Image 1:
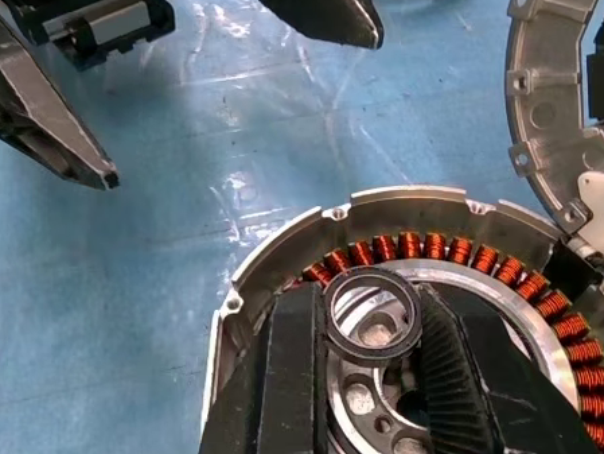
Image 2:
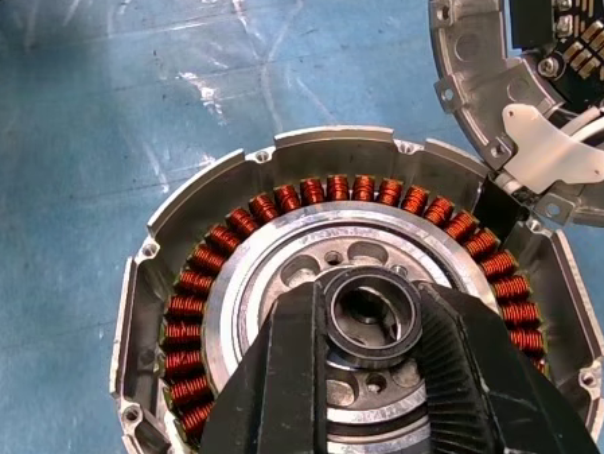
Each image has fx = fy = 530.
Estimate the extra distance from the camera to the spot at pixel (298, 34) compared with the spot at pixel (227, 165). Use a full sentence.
Along the optical axis, the spot at pixel (298, 34) is offset behind the spot at pixel (227, 165) by 9.0cm.

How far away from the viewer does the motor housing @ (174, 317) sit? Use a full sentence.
Relative to the camera, the motor housing @ (174, 317) sits at a depth of 10.5cm.

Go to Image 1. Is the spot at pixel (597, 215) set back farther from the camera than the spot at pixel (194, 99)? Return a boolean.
False

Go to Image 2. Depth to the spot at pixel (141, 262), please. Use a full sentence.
The spot at pixel (141, 262) sits 10.7cm from the camera.

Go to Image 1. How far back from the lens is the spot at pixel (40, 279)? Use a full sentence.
Relative to the camera, the spot at pixel (40, 279) sits at a depth of 17.0cm.

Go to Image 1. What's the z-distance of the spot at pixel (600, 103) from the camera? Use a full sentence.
The z-distance from the camera to the spot at pixel (600, 103) is 11.1cm.

